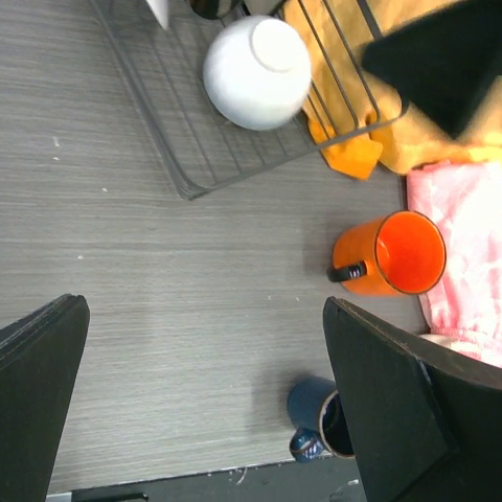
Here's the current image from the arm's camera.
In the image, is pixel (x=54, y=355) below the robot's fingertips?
yes
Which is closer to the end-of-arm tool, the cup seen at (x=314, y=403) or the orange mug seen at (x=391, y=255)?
the cup
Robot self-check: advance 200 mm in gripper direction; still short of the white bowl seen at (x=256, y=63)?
yes
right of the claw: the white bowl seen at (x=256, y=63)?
yes
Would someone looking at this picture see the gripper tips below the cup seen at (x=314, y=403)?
no
